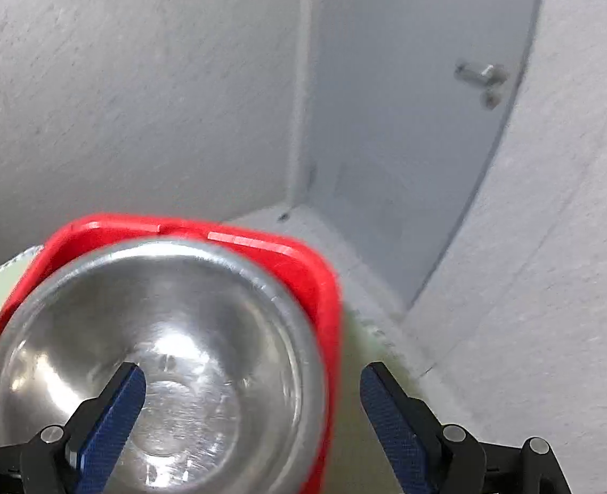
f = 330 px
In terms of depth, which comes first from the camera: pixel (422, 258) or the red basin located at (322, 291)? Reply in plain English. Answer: Between the red basin located at (322, 291) and pixel (422, 258), the nearer to the camera turns out to be the red basin located at (322, 291).
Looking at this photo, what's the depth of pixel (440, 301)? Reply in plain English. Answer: Pixel (440, 301) has a depth from the camera of 1145mm.
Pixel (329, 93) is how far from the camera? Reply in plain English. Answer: The camera's distance to pixel (329, 93) comes out to 1321mm.
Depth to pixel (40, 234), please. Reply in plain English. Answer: Measured from the camera, pixel (40, 234) is 1042mm away.
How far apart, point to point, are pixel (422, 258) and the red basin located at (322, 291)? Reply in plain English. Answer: The red basin located at (322, 291) lies at a distance from pixel (422, 258) of about 1125mm.
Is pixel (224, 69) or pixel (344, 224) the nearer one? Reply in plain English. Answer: Measured from the camera, the closer of pixel (224, 69) and pixel (344, 224) is pixel (224, 69).
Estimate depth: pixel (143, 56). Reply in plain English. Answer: Measured from the camera, pixel (143, 56) is 909mm away.
